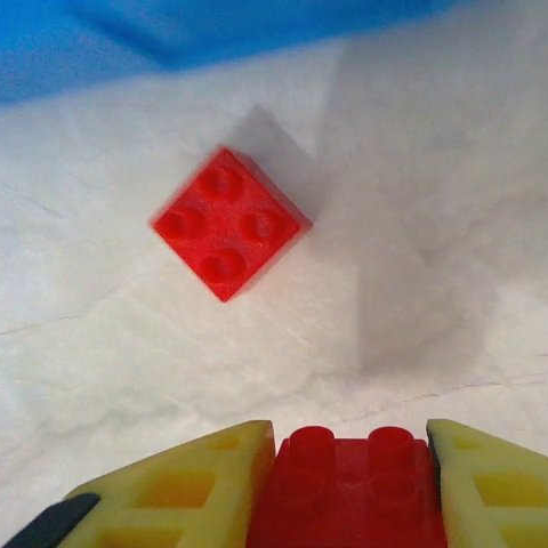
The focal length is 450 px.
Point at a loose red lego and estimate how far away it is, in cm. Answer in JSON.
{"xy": [231, 222], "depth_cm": 12.2}
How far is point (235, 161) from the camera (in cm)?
12.2
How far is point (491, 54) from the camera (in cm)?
12.5
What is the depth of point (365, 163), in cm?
13.4
